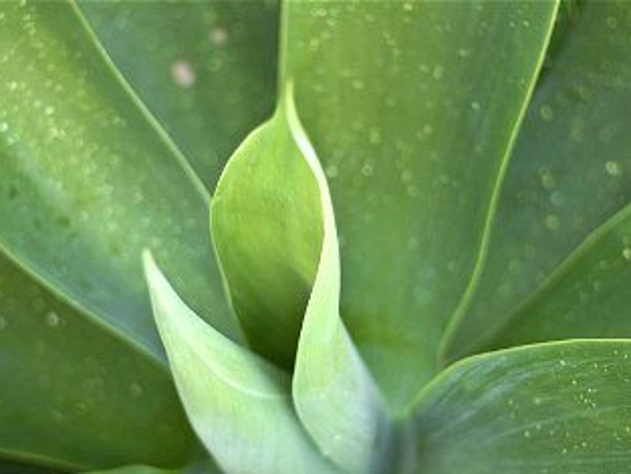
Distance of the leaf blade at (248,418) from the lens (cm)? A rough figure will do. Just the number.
73

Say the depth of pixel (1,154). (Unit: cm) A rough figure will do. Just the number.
84

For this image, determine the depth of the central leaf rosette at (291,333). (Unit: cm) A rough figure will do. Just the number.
78

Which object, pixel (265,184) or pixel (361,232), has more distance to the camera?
pixel (361,232)

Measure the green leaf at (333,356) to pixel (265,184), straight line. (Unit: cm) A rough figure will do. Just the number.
7

